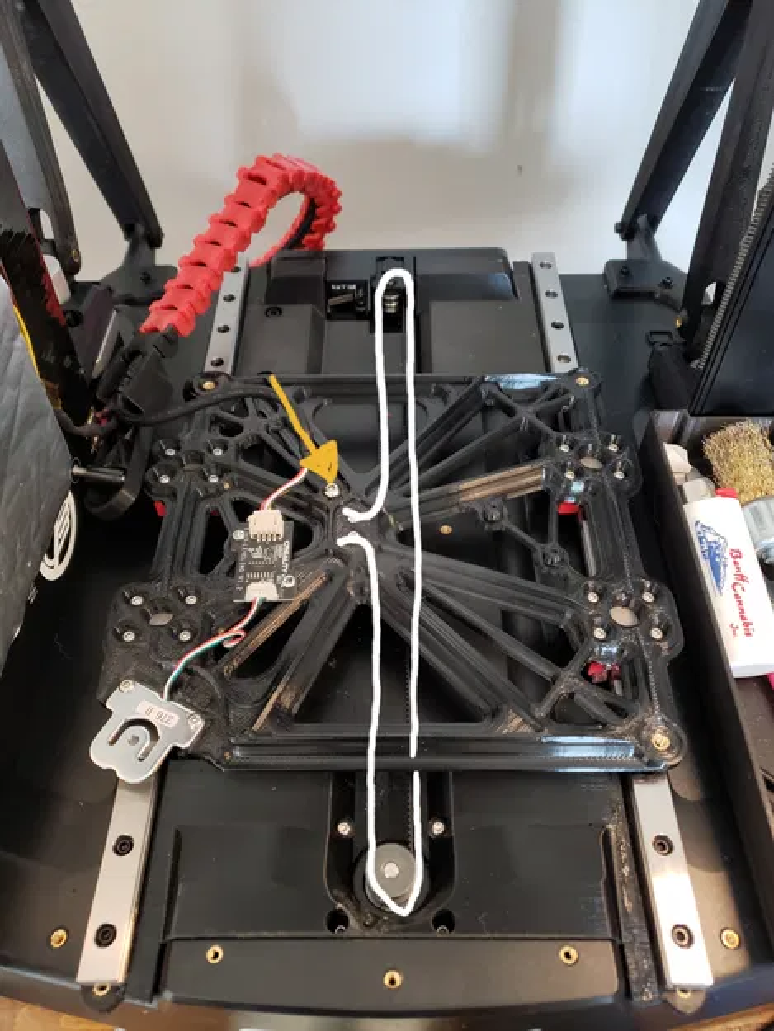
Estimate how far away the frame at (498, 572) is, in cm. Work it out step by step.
Edges: (104, 639), (683, 639)
Physical size ≈ 23.0 cm
Apparent size = 683 - 104 = 579 px
Focal length ≈ 770 px
Distance = focal length × physical size / apparent size = 770 × 23.0 / 579 = 30.6 cm
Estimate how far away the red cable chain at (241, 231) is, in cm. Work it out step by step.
Edges: (300, 159), (180, 337)
Physical size ≈ 11.3 cm
Apparent size = √((300 - 180)² + (337 - 159)²) = 215 px
Distance = focal length × physical size / apparent size = 770 × 11.3 / 215 = 40.5 cm
